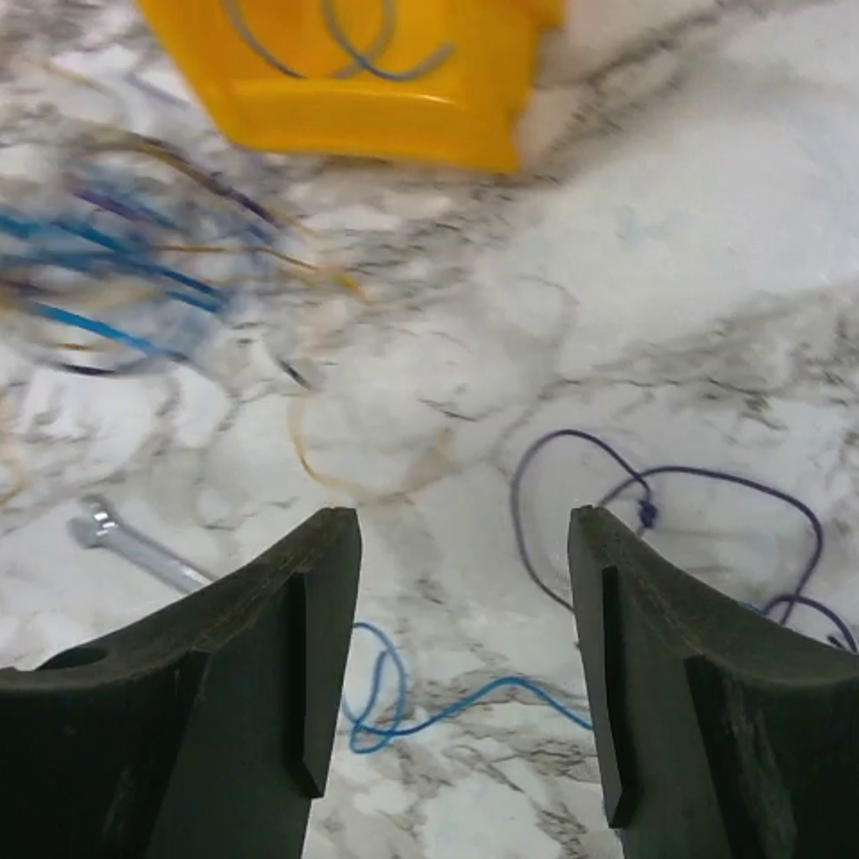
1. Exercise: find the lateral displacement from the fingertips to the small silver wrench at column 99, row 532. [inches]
7.3 inches to the left
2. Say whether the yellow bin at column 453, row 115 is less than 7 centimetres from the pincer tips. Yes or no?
No
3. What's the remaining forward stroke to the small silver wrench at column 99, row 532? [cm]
10.2 centimetres
